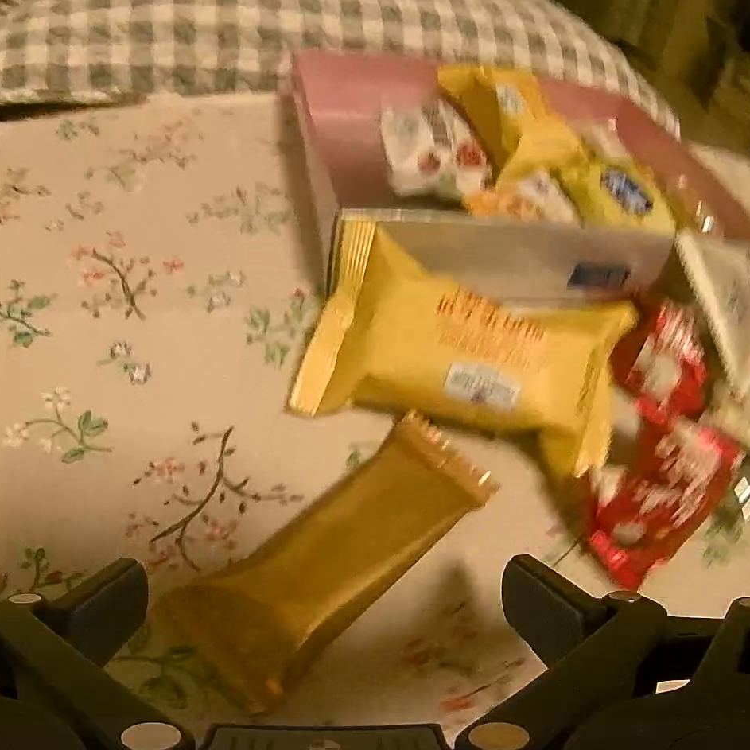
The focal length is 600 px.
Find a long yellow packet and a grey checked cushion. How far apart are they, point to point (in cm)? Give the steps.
Long yellow packet: at (402, 336), depth ≈ 18.9 cm
Grey checked cushion: at (119, 28), depth ≈ 32.4 cm
Gap across the image ≈ 29.5 cm
Depth gap = 32.4 - 18.9 = 13.5 cm
Straight-line distance = √(gap across the image² + depth gap²) = √(29.5² + 13.5²) = 32.4 cm
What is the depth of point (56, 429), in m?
0.194
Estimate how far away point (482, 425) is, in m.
0.196
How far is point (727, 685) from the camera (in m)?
0.060
